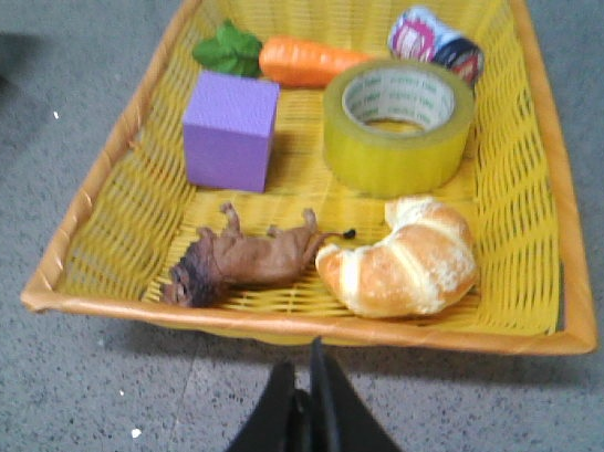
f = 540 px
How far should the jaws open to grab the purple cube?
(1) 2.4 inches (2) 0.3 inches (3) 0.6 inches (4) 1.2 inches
1
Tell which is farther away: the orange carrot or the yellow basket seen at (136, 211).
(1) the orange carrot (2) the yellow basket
1
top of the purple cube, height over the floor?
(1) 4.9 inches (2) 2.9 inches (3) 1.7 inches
2
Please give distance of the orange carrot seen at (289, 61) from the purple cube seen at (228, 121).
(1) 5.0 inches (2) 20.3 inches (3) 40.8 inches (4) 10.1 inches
1
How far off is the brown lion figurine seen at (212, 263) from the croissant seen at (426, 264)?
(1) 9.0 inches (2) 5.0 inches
2
